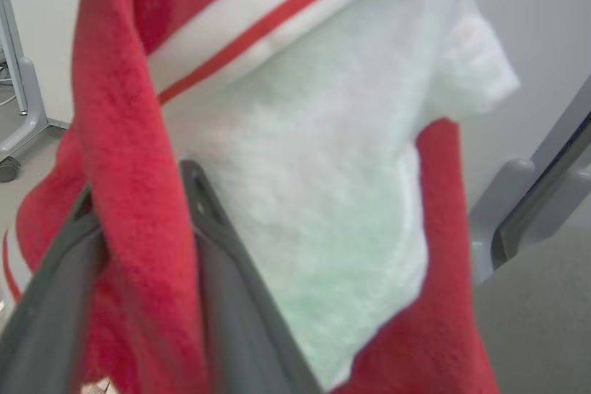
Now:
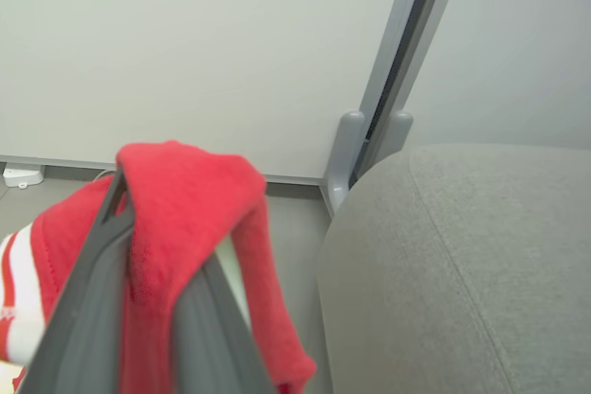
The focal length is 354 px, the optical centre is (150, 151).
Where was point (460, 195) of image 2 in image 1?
out of view
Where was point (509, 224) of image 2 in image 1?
out of view
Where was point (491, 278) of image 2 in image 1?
out of view
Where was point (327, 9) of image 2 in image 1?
[524, 35]
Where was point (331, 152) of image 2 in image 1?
[479, 200]
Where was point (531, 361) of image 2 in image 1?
out of view
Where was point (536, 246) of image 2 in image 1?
out of view
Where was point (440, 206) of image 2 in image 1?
out of view
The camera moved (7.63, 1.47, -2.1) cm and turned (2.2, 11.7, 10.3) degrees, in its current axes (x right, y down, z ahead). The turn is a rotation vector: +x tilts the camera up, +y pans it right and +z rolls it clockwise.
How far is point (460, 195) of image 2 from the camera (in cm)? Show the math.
Match in image 1: out of view, so can't triangulate
Estimated depth ≈ 30.5 cm
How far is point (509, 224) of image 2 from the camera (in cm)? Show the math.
Match in image 1: out of view, so can't triangulate
Estimated depth ≈ 26.6 cm
